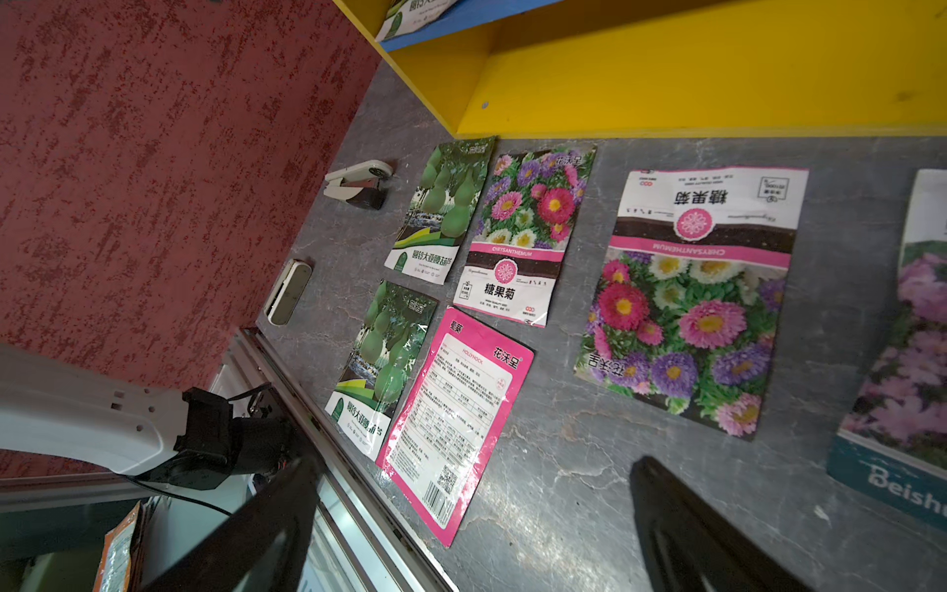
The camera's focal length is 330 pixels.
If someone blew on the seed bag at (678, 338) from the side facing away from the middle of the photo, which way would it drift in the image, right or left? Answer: left
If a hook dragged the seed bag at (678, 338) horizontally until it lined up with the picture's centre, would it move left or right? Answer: left
